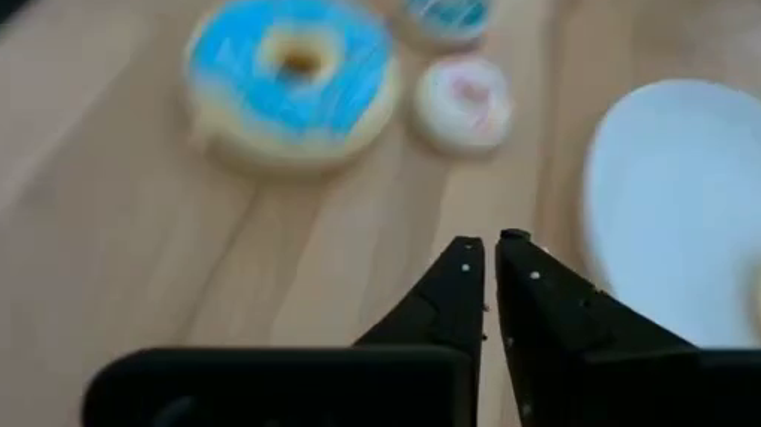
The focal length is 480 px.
If I tell a helper to swap the blue donut at pixel (296, 8) with the small white donut at pixel (461, 97), in which direction would they carry the small white donut at pixel (461, 97) across the image, left or right?
Left

To have a horizontal scan of the image reach the blue donut at pixel (296, 8) before the small white donut at pixel (461, 97), should it begin at the right or left edge?
Left

